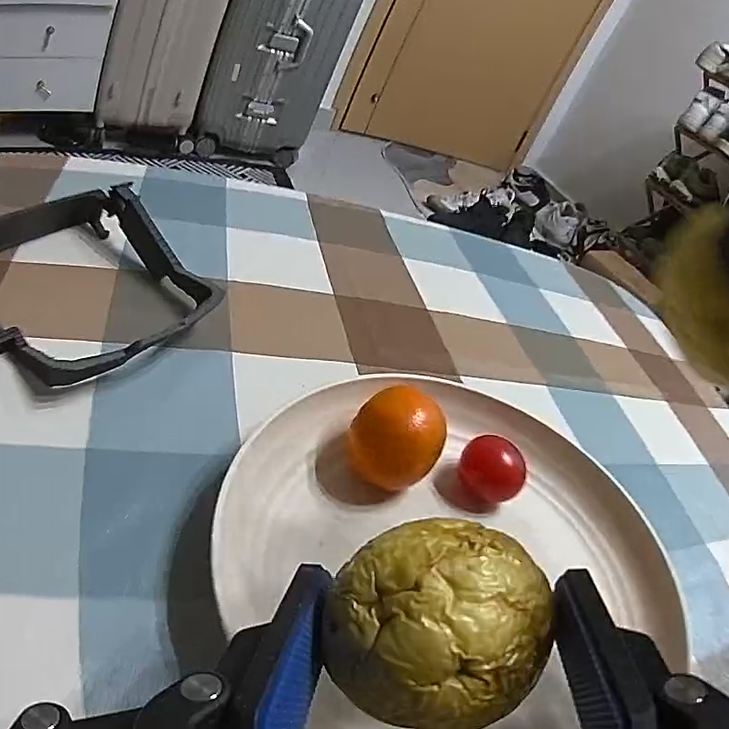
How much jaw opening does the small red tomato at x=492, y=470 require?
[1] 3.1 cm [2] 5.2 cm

1

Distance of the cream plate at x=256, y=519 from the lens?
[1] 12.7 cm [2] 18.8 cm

2

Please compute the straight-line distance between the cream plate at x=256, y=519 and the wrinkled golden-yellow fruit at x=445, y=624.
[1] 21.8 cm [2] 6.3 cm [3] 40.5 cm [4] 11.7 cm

4

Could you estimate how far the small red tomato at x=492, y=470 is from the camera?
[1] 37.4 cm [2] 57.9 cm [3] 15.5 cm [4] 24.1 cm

4

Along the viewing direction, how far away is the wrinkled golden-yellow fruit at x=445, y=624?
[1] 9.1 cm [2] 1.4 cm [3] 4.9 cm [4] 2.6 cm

1

